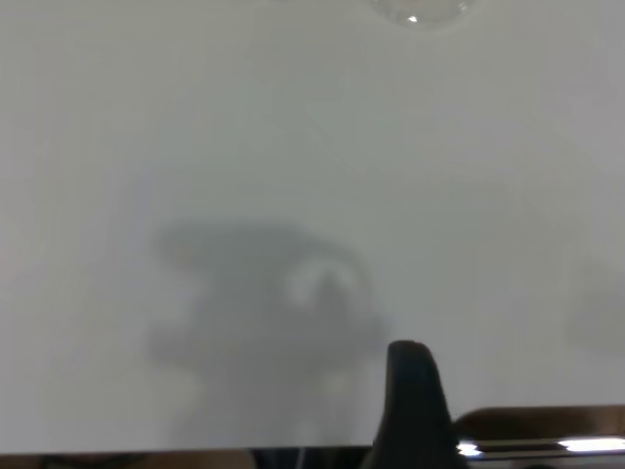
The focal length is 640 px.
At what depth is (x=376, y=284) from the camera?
0.455 metres

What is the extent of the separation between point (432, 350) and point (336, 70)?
0.685ft

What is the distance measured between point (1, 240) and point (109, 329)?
95 mm

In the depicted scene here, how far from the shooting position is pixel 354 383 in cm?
45.1

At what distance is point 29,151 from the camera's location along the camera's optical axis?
44.9 cm

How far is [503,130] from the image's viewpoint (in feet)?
1.513

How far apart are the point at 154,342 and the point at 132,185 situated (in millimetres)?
110

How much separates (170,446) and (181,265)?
123mm

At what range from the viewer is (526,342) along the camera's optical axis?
1.499ft

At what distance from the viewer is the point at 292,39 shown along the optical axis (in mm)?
458

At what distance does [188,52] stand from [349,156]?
135 millimetres

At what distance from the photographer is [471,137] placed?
460 mm

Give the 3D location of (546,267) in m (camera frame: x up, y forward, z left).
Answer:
(-0.024, 0.459, -0.165)

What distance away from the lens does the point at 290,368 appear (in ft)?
1.476

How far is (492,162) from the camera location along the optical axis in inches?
18.12

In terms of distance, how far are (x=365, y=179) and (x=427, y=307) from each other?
0.330ft

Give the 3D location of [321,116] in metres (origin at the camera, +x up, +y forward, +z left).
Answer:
(0.083, 0.457, -0.006)

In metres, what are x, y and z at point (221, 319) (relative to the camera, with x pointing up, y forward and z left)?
(-0.059, 0.450, 0.064)
